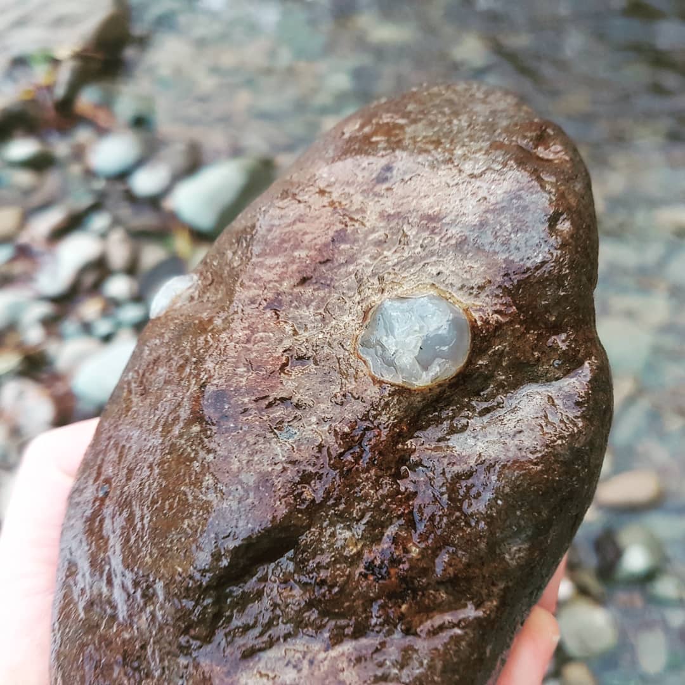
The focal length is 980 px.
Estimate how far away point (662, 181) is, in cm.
89.2
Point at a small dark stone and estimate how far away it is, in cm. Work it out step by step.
Location: (607, 552)
Edges: (606, 577), (607, 528)
Span in pixels = sqrt((607 - 606)**2 + (577 - 528)**2) = 49 px
True span ~ 3.5 cm
Distance = focal length * true span / span in pixels = 980 * 3.5 / 49 = 70.0 cm
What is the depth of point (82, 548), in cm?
46.1
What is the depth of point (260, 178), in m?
0.880
